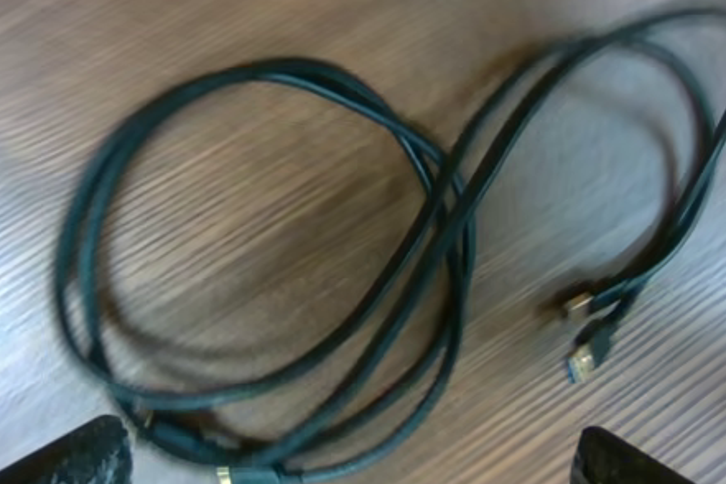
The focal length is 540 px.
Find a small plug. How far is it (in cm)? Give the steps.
Pixel: (593, 343)
Endpoints: (578, 383), (602, 320)
Apparent size = √((602 − 578)² + (383 − 320)²) = 67 px
Real size ≈ 2.9 cm
Distance = focal length × real size / apparent size = 540 × 2.9 / 67 = 23.4 cm
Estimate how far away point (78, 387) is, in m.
0.199
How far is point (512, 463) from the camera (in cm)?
25.5
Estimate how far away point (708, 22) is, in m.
0.244
